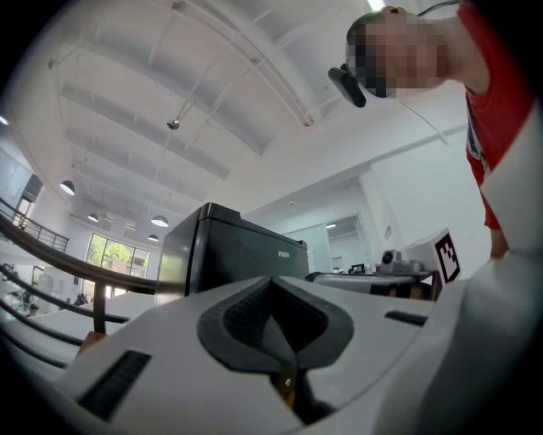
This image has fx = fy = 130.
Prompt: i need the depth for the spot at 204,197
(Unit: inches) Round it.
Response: Roughly 170 inches.

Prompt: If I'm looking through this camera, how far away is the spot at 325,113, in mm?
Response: The spot at 325,113 sits about 1807 millimeters away.

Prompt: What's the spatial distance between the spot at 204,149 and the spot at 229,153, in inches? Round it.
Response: The distance is about 25 inches.

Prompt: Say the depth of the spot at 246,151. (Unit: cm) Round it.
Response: Approximately 264 centimeters.

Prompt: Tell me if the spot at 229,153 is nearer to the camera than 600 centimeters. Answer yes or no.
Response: Yes.

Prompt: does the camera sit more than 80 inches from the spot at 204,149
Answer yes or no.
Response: Yes.

